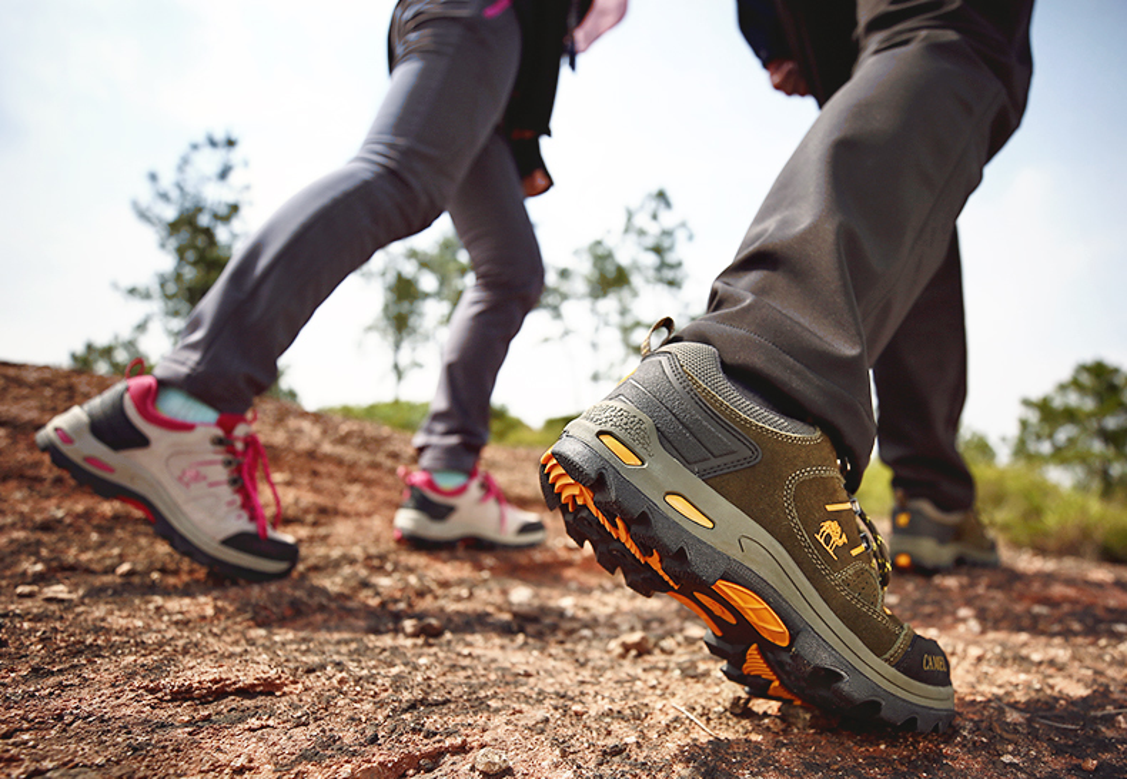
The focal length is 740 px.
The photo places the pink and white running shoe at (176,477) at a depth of 0.64 metres.
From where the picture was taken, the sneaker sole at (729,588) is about 0.42 metres away.
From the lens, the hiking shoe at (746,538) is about 0.43 metres away.
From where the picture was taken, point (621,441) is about 0.43 metres away.
